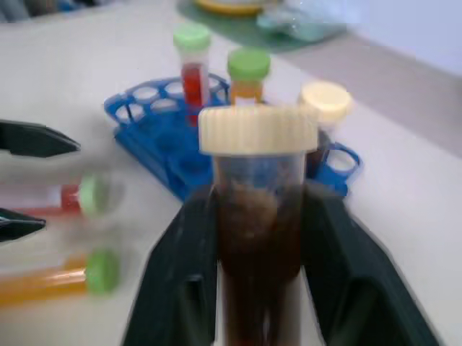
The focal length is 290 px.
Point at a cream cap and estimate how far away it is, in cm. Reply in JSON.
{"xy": [258, 129], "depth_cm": 7.2}
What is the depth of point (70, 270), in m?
0.209
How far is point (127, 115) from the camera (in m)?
0.308
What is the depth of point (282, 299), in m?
0.083
